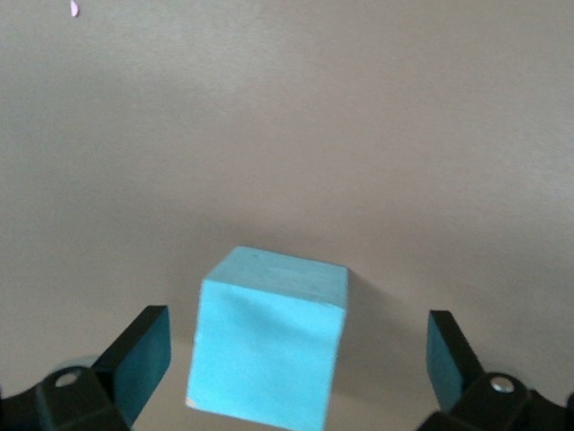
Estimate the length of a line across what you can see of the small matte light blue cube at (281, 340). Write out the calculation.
Physical span ≈ 5.9 cm
Endpoints: (198, 324), (335, 351)
Apparent span = √((335 - 198)² + (351 - 324)²) = 140 px
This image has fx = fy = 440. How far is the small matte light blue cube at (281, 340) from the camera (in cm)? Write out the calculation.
Distance from the camera = focal length · physical span / apparent span = 440 · 5.9 / 140 = 18.5 cm
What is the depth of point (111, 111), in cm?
24.3
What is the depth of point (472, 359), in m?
0.118
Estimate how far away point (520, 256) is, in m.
0.232
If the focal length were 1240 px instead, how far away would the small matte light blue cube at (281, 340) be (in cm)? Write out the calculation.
Distance from the camera = focal length · physical span / apparent span = 1240 · 5.9 / 140 = 52.3 cm
